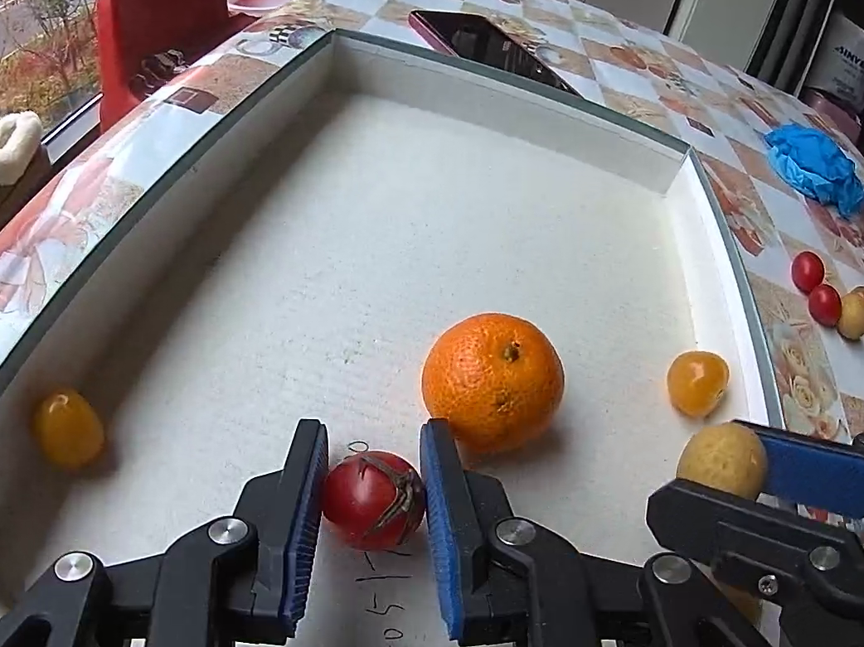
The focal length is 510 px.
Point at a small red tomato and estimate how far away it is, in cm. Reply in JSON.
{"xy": [371, 490], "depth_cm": 10.6}
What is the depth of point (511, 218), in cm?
21.5
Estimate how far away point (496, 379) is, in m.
0.12
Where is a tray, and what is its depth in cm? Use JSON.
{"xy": [385, 194], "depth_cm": 21.1}
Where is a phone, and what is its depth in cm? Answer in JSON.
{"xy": [454, 33], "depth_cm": 35.0}
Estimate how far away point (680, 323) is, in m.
0.19
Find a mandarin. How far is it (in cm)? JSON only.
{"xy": [492, 374], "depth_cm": 12.1}
